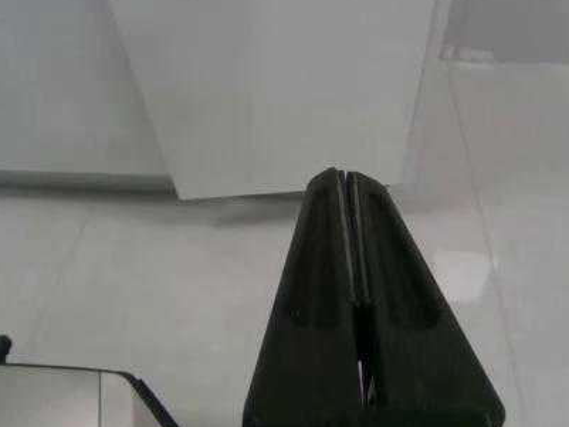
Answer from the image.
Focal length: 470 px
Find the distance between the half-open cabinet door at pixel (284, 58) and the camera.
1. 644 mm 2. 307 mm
1
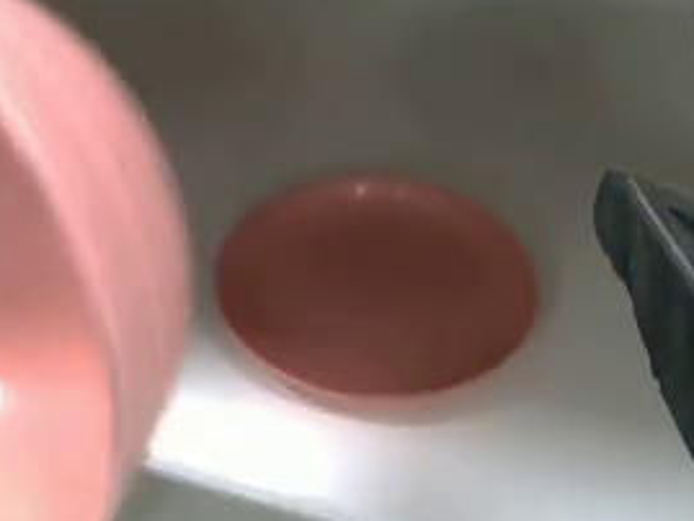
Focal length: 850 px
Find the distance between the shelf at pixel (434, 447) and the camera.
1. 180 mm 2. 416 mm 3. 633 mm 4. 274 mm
2
